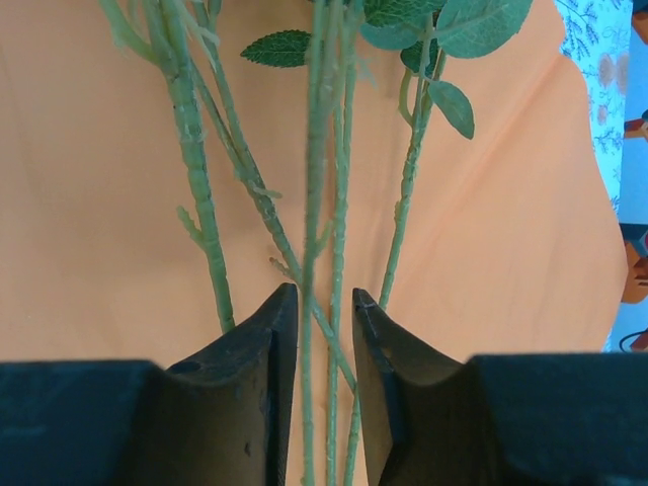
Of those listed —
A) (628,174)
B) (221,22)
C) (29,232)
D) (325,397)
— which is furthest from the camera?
(628,174)

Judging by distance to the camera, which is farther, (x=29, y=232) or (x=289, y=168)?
(x=289, y=168)

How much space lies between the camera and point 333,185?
0.649 feet

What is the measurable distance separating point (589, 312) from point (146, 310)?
15.80 inches

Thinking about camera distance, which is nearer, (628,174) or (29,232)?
(29,232)

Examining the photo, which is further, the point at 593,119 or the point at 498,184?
the point at 593,119

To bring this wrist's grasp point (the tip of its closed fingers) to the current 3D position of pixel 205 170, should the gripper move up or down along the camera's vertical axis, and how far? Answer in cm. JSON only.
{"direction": "up", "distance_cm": 4.9}

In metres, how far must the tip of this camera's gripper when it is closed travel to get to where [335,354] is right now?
0.072

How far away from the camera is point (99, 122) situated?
14.4 cm

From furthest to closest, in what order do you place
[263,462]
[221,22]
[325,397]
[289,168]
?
[325,397], [289,168], [221,22], [263,462]

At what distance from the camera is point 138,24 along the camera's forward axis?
0.472 ft

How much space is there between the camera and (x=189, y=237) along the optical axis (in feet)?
0.543

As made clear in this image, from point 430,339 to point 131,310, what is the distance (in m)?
0.181

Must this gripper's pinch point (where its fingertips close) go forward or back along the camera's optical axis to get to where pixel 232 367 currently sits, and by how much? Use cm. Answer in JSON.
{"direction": "back", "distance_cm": 7.3}

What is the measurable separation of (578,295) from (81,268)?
396 millimetres

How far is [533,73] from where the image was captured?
0.286 m

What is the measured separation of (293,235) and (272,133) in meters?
0.049

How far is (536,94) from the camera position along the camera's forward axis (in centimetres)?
29.1

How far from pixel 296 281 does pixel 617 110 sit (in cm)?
37.0

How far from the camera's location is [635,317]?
1.480 ft

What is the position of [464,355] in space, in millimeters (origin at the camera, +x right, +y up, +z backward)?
(101, -79, -278)

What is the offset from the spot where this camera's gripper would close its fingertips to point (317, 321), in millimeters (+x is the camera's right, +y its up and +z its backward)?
(-3, -21, -53)

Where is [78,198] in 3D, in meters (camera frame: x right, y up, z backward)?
(-0.088, 0.016, -0.143)

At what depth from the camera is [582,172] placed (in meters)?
0.344

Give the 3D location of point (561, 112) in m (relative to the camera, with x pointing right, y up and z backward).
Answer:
(0.193, 0.105, -0.314)

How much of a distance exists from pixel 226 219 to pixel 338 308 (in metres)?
0.076

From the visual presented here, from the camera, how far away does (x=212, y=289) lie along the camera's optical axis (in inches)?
6.82
